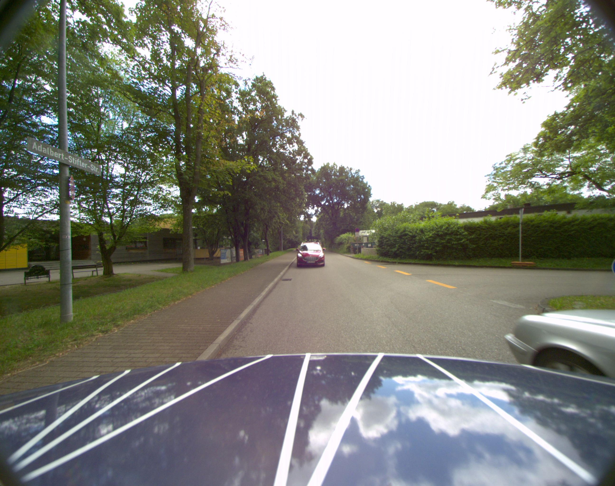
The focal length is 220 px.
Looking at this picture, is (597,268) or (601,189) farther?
(601,189)

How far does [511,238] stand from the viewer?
12111 mm

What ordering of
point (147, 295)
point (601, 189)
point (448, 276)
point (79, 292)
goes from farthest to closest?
1. point (601, 189)
2. point (79, 292)
3. point (448, 276)
4. point (147, 295)

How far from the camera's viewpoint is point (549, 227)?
11437mm

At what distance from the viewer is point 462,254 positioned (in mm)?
13219

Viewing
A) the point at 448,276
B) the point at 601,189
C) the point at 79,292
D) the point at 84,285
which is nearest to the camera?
the point at 448,276

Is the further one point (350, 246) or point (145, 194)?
point (350, 246)

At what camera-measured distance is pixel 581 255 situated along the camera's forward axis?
1133 centimetres

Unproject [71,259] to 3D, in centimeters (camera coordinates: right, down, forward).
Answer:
(-2370, 135, 2155)

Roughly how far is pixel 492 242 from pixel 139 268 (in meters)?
27.7

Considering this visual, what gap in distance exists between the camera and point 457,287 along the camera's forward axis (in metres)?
7.68

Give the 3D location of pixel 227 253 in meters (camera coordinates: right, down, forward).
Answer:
(-10.76, 1.08, 28.54)

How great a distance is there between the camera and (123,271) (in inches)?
716

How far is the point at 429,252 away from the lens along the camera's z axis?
553 inches

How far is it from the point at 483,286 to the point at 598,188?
17737 millimetres

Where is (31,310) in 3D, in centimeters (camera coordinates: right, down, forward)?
(-1043, 243, 814)

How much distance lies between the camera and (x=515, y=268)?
1140cm

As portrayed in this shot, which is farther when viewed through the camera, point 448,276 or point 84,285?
point 84,285

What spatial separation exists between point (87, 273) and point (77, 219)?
20.4 feet

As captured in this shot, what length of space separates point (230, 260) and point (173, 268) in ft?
28.1

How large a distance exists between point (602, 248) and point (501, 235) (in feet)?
13.2

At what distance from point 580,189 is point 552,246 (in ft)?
53.5

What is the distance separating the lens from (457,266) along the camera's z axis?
508 inches
